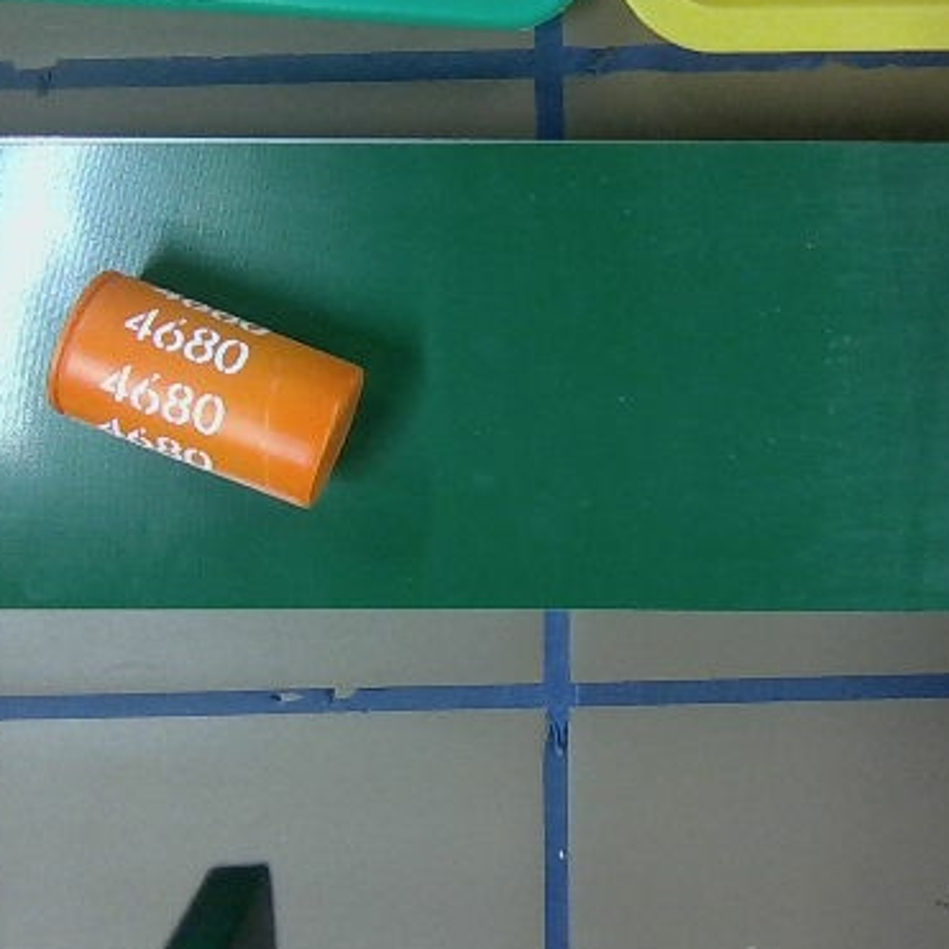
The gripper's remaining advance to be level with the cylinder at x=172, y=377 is 0.193 m.
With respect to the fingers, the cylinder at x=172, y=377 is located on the left.
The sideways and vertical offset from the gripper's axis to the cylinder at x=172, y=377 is 0.119 m left and 0.059 m up.
